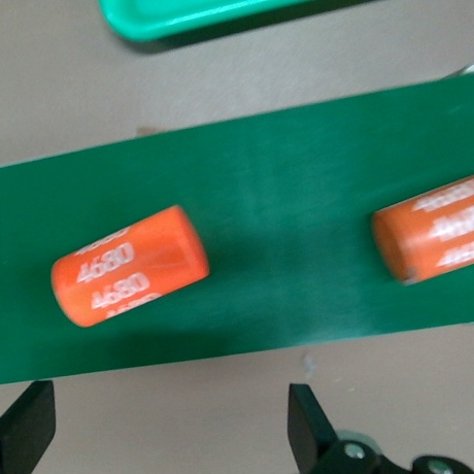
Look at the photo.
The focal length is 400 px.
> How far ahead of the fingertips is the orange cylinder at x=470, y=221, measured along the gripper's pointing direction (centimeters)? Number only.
4.0
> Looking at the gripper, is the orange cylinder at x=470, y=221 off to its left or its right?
right
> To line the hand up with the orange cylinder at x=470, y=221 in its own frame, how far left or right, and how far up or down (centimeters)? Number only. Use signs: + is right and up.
[14.5, 6.9]
